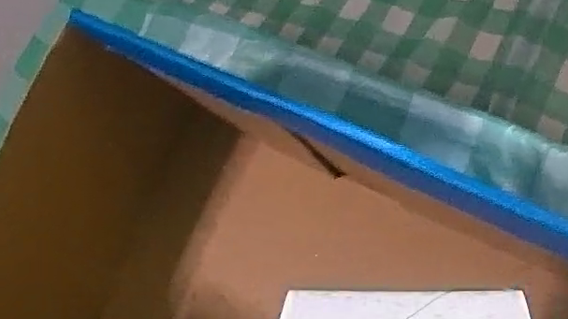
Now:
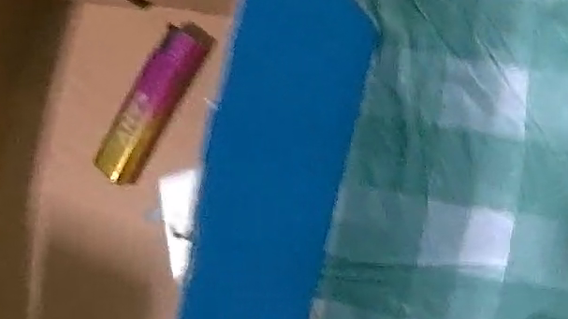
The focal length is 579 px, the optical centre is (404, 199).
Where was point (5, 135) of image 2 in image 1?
[130, 249]
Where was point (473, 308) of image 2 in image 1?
out of view
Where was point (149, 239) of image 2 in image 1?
out of view
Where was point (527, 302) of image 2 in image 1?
out of view
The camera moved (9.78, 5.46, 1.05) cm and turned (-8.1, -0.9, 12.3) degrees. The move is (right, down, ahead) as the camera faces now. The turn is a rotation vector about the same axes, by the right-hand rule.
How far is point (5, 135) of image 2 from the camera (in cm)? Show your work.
Match in image 1: (130, 249)
Lens distortion: too large to triangulate
Depth by eye ~ 28.2 cm
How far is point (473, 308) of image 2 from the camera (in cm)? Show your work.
Match in image 1: out of view, so can't triangulate
Depth by eye ~ 22.8 cm
